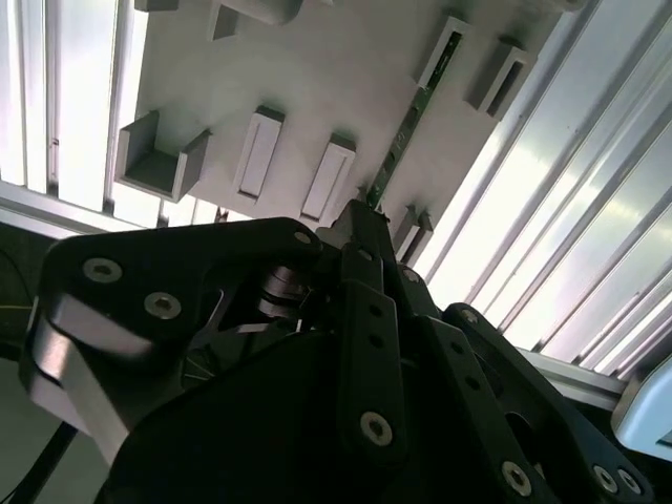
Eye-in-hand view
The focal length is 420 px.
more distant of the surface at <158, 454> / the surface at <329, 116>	the surface at <329, 116>
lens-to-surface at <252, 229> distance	0.108 m
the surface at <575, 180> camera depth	0.272 m
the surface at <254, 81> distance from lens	0.242 m
